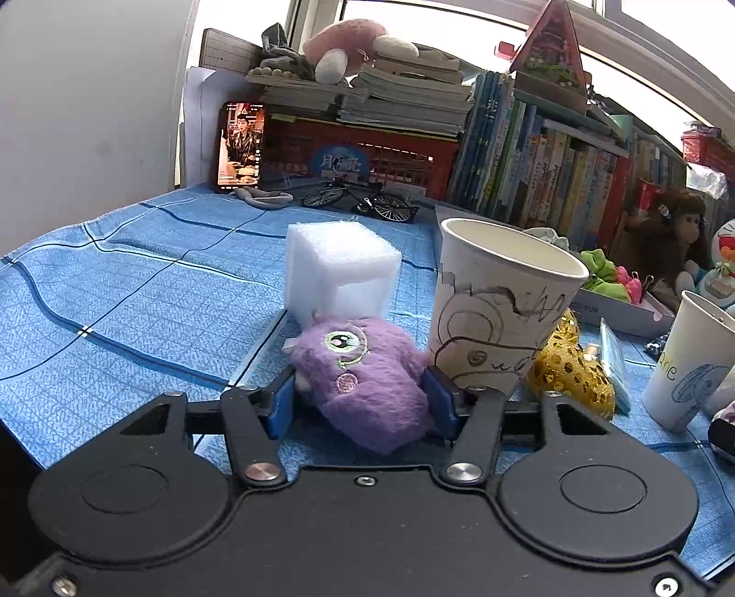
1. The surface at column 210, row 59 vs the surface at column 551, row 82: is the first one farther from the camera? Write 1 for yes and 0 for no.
0
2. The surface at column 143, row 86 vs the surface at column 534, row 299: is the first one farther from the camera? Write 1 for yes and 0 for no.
1
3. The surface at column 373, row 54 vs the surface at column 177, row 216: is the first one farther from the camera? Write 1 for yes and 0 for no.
1
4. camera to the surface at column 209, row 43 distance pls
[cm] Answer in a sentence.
From the lens, the surface at column 209, row 43 is about 40.0 centimeters away.
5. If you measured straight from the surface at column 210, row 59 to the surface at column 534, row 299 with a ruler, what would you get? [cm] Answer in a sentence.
The surface at column 534, row 299 lies at a distance from the surface at column 210, row 59 of about 57.6 centimeters.
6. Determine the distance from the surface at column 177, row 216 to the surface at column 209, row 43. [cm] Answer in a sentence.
The surface at column 177, row 216 and the surface at column 209, row 43 sit about 31.6 centimeters from each other.
